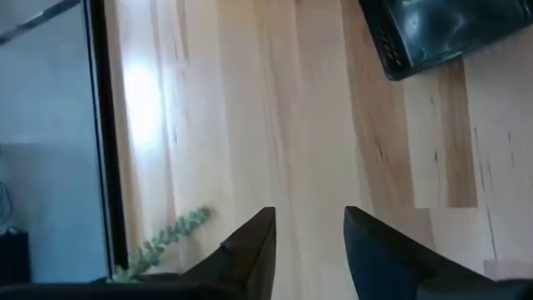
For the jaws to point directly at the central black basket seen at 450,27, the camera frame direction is up.
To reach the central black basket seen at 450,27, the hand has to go right.
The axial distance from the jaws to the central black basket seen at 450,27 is 15.7 cm.
